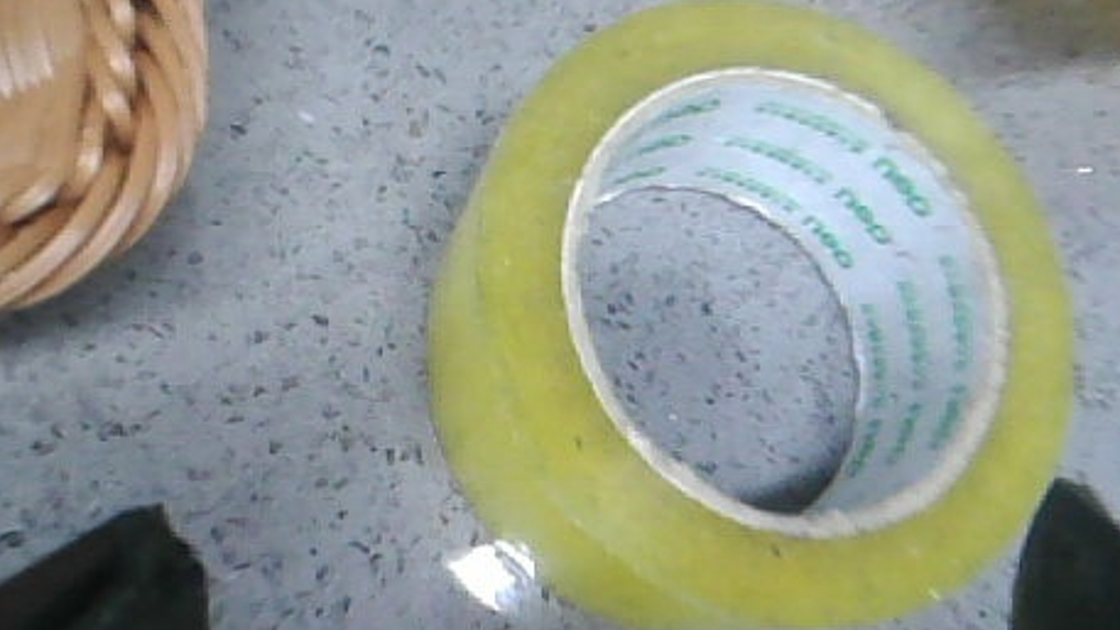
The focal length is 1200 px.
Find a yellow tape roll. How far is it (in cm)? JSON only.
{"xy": [765, 106], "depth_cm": 22.5}
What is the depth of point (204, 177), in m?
0.225
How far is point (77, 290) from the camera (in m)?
0.212
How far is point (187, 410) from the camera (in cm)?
21.2
